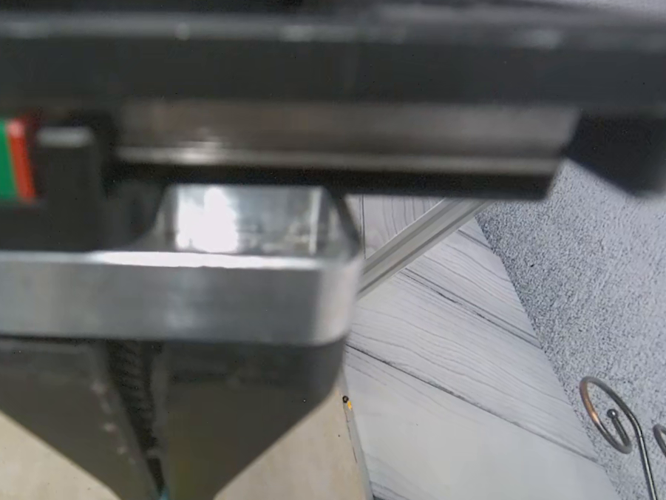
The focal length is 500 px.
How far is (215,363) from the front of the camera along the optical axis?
0.176 feet

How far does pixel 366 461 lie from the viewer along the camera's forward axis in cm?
66.8

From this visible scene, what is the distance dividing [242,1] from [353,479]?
2.137 ft

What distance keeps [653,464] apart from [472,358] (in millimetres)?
185

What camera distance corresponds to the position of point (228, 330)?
0.170 feet

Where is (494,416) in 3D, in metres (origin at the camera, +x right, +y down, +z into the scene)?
(0.172, 0.178, 0.611)

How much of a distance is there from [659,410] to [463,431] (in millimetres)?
180

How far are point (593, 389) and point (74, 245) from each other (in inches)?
23.59

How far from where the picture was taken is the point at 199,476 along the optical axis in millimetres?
71

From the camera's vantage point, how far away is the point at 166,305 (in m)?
0.049

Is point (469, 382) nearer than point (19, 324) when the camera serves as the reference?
No

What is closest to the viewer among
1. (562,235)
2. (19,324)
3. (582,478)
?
(19,324)

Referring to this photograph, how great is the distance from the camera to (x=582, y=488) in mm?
545

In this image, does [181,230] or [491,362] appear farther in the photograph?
[491,362]

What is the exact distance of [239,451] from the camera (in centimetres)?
6.6

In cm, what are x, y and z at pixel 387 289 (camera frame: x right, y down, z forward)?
(6.8, 5.5, 74.1)

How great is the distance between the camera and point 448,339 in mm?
668

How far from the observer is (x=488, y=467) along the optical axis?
1.957 feet

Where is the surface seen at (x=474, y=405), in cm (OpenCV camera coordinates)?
(15.6, 17.2, 62.8)

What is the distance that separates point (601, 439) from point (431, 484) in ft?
0.588

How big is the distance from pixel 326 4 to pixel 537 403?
609 millimetres

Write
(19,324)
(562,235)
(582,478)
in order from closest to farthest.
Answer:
(19,324)
(582,478)
(562,235)
